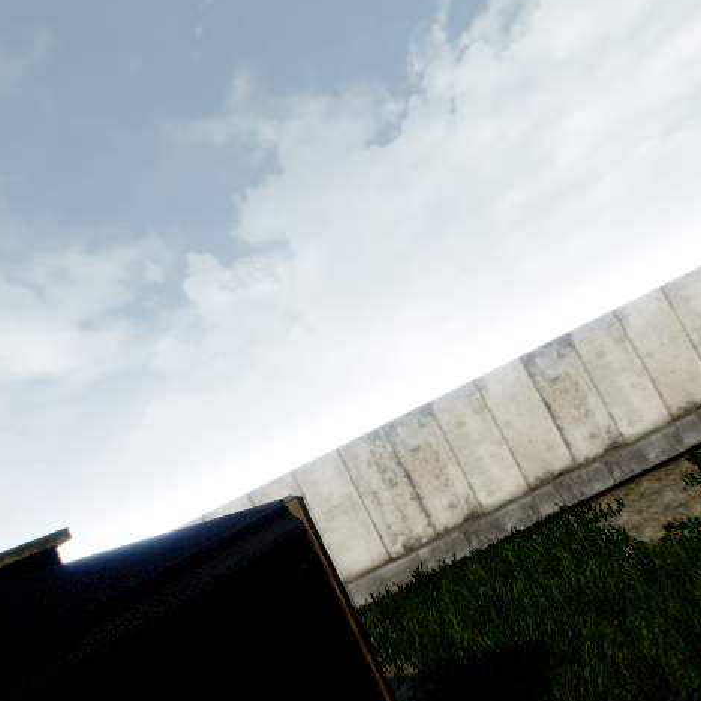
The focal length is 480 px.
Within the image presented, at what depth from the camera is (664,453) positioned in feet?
34.3

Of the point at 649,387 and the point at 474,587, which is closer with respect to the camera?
the point at 474,587

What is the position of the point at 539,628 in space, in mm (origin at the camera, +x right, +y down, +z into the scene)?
(2701, 3952, 6463)

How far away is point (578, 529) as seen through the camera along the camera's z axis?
871 centimetres

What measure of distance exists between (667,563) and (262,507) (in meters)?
6.48

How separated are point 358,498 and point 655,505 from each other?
638cm

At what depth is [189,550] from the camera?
2795mm

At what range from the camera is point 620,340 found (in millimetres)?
10775

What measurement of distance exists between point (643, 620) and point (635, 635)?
59 centimetres

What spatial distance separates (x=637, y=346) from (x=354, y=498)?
760cm

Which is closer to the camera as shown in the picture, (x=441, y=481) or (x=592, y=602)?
(x=592, y=602)

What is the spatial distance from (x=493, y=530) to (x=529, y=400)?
3181 mm

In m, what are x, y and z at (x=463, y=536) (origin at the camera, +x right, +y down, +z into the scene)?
(2.69, 4.41, 10.96)

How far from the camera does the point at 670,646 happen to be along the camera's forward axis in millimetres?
5286

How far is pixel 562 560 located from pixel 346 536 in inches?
201

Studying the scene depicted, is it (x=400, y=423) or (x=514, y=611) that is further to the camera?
(x=400, y=423)

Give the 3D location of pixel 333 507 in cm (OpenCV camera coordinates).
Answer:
(-37, 377, 1146)

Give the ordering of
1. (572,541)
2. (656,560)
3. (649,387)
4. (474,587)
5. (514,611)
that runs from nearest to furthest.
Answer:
(656,560), (514,611), (572,541), (474,587), (649,387)

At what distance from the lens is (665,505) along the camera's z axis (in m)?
8.85

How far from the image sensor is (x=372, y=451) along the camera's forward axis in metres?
11.4

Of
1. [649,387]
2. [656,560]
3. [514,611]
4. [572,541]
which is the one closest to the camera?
[656,560]

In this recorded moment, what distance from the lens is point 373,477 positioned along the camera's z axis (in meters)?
11.4

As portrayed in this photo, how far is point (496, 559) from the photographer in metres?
9.34
